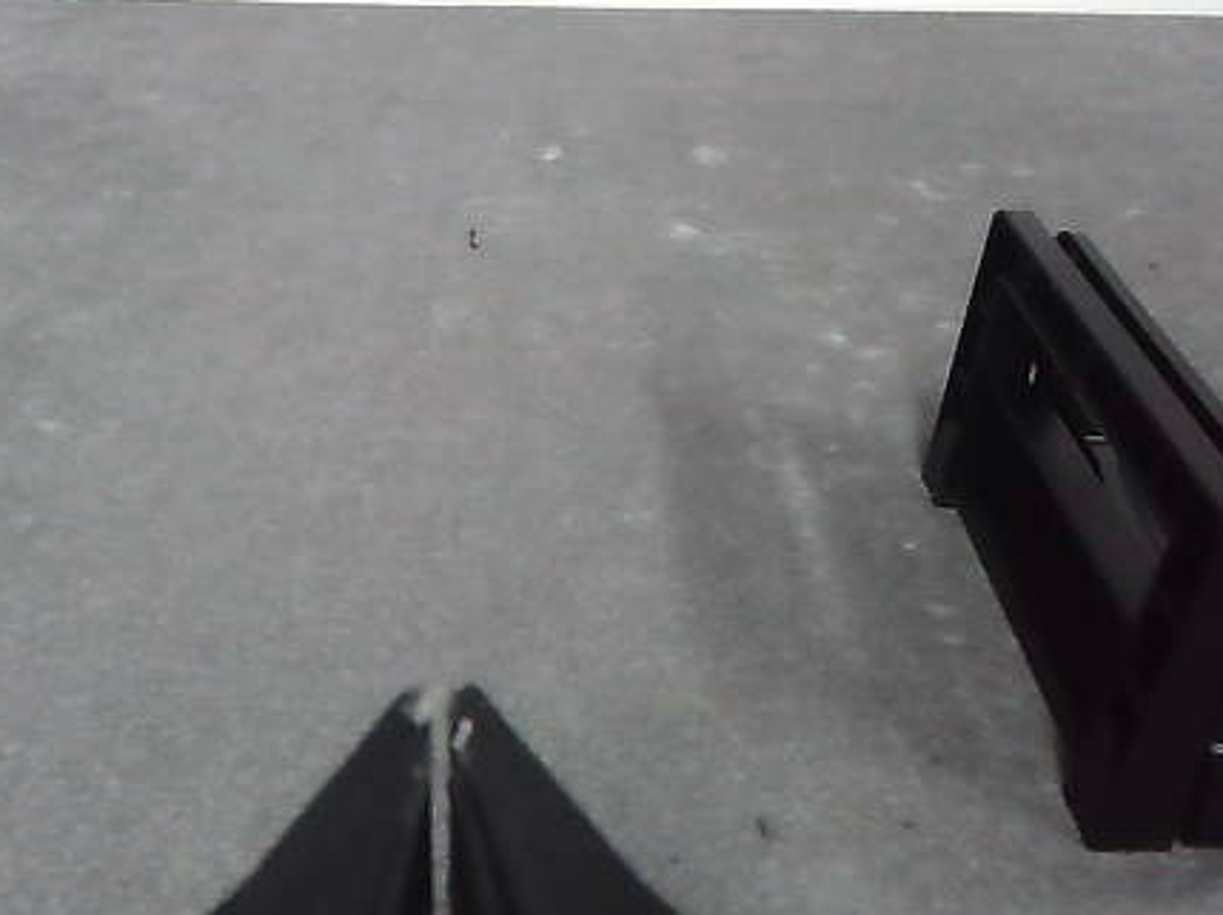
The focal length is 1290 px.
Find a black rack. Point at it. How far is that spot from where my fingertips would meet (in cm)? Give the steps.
Where the fingertips would meet: pixel (450, 731), depth ≈ 12.3 cm
Black rack: pixel (1150, 540), depth ≈ 24.4 cm
Forward = object depth − fingertip depth = 24.4 − 12.3 = 12.1 cm
Right of the fingertips ≈ 13.2 cm
Down from the fingertips ≈ -0.7 cm
Distance = √(forward² + right² + down²) = √(12.1² + 13.2² + (-0.7)²) = 17.9 cm
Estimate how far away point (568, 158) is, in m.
0.53
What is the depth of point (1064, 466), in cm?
27.5
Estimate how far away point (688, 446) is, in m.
0.36
